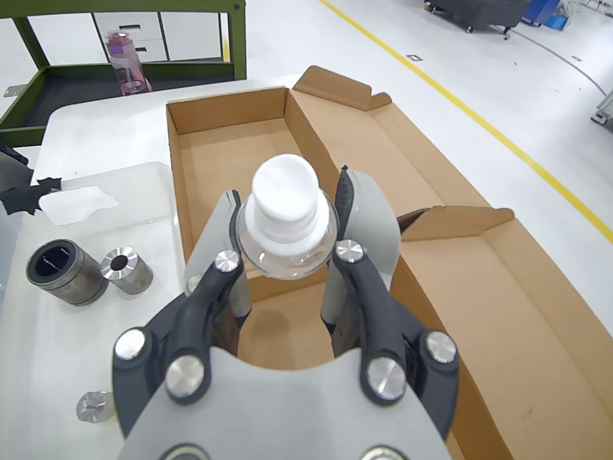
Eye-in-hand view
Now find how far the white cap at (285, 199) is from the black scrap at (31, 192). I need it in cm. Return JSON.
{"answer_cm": 35}
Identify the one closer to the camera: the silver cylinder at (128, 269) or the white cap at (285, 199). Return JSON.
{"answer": "white cap"}
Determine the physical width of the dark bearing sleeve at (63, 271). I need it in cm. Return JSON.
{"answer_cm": 6}
